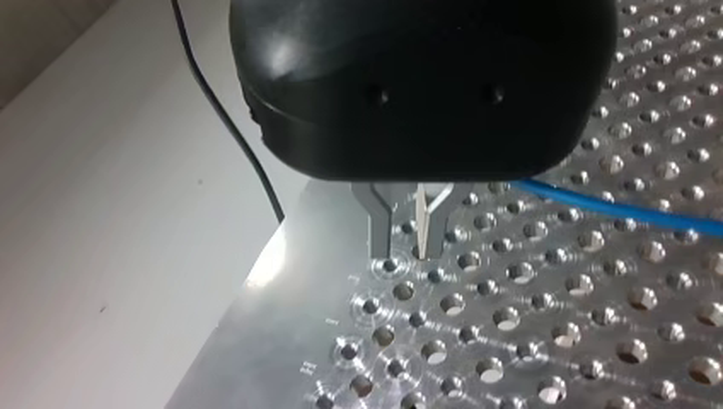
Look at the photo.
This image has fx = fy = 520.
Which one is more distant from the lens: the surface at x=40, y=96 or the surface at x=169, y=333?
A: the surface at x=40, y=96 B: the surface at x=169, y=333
A: the surface at x=40, y=96
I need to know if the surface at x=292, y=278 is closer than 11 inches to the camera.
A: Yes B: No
A: Yes
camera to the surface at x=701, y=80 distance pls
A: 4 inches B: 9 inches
B: 9 inches
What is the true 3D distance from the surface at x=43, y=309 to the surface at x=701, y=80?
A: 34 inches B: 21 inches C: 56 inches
C: 56 inches
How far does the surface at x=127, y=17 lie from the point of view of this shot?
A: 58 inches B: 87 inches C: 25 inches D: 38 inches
B: 87 inches
